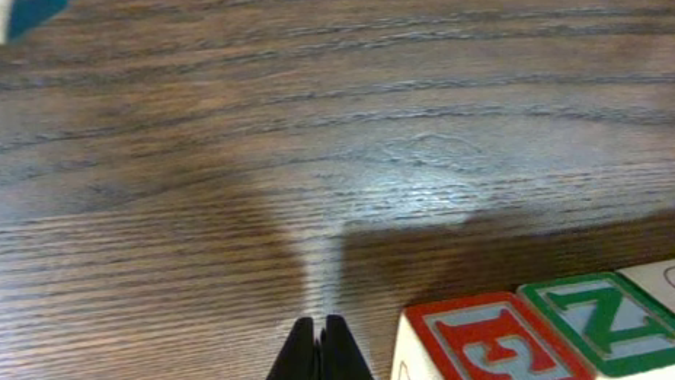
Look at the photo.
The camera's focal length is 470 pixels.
The red-lettered end block @ (498, 350) is at a depth of 99 mm.
Ranking the spot at pixel (227, 329) and the spot at pixel (90, 38) by depth, the farther comes out as the spot at pixel (227, 329).
The spot at pixel (373, 66) has a depth from the camera of 82 mm.
The range from the camera to the spot at pixel (182, 265) is 89 mm.
The z-distance from the camera to the spot at pixel (367, 133) is 88 mm.
A straight line from the spot at pixel (90, 38) to the spot at pixel (207, 25) would be 17 mm long.
Between the spot at pixel (227, 371) and the spot at pixel (207, 25), the one that comes first in depth is the spot at pixel (207, 25).
